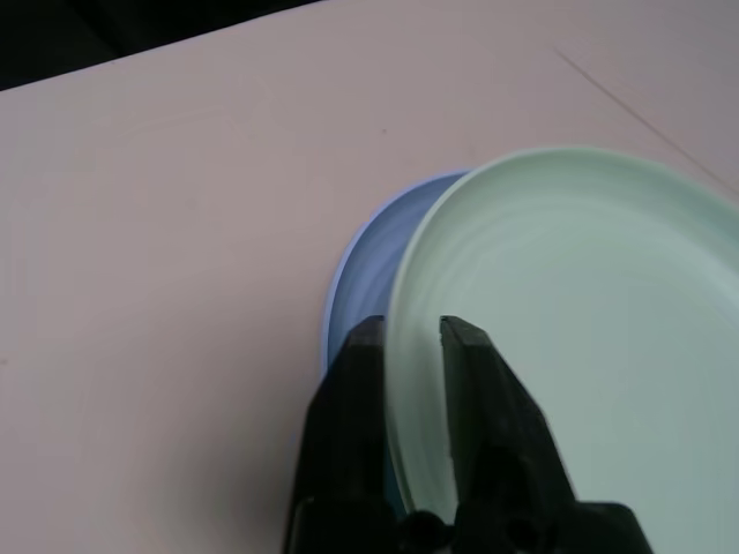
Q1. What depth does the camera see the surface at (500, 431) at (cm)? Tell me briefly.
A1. About 8 centimeters.

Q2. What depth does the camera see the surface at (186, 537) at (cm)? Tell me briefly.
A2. About 13 centimeters.

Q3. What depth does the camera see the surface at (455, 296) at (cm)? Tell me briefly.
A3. About 16 centimeters.

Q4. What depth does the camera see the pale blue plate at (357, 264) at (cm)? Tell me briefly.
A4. About 18 centimeters.

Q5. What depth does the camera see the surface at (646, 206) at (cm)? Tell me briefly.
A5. About 19 centimeters.

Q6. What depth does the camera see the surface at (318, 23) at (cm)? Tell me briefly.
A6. About 28 centimeters.

